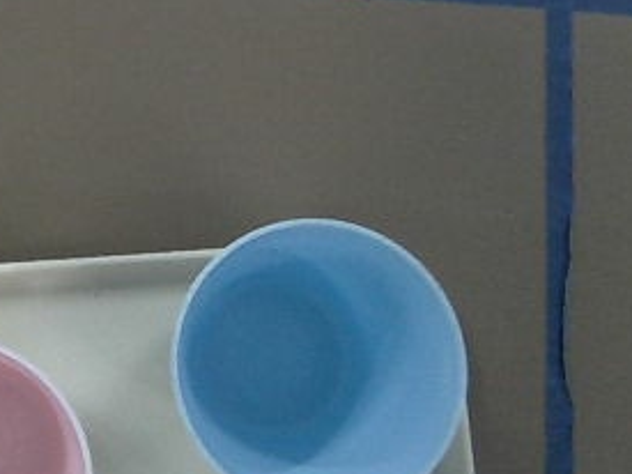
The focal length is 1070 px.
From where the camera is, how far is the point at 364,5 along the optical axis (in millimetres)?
384

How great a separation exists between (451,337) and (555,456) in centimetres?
11.3

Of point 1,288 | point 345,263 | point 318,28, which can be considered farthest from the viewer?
point 318,28

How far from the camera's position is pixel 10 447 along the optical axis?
0.34 m

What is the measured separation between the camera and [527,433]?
1.252ft

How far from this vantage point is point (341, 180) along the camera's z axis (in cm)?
37.7

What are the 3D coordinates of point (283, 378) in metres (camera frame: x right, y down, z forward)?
(-0.011, 0.047, 0.358)

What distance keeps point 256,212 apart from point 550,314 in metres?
0.11

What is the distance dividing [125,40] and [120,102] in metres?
0.02

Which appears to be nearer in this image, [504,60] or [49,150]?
[49,150]

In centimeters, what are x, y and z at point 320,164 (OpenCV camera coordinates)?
(0.1, -2.5, 37.6)

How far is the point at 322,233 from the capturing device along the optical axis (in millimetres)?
292

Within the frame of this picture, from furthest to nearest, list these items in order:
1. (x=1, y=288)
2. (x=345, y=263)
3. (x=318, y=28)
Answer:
(x=318, y=28)
(x=1, y=288)
(x=345, y=263)

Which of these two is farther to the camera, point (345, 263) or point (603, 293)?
point (603, 293)

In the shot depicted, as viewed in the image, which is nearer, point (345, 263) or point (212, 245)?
point (345, 263)

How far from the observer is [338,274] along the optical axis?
0.33m

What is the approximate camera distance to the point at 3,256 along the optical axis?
352 millimetres

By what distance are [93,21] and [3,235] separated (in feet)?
0.27

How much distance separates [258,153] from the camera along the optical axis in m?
0.37

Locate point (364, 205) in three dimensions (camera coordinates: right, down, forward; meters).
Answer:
(0.016, -0.011, 0.377)

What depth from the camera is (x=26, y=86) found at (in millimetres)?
358

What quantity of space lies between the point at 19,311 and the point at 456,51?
178 millimetres

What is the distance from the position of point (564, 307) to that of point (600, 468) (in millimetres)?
55
